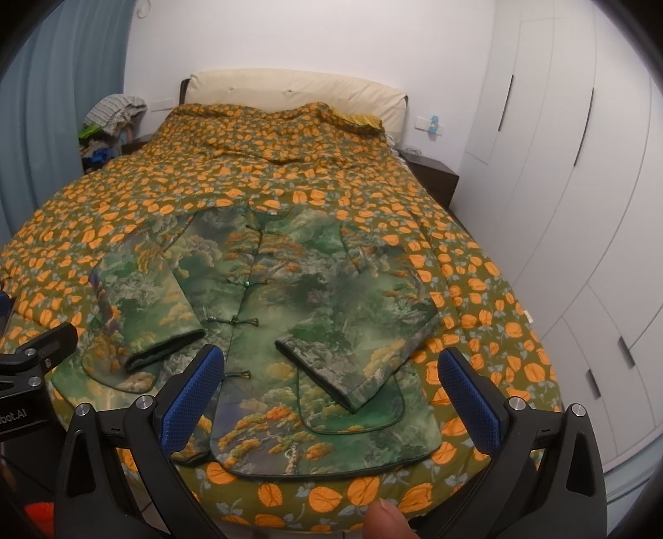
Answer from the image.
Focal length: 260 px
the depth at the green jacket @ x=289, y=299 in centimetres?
41.6 cm
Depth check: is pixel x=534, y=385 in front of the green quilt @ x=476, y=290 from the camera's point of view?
yes
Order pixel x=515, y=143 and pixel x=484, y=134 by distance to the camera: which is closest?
pixel x=515, y=143
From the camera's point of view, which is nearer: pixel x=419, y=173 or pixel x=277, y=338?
pixel x=277, y=338
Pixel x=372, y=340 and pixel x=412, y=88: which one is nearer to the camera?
pixel x=372, y=340
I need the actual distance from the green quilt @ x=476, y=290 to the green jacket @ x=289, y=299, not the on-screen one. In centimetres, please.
40.4 cm
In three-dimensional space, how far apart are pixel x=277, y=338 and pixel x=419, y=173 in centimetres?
164.7 cm
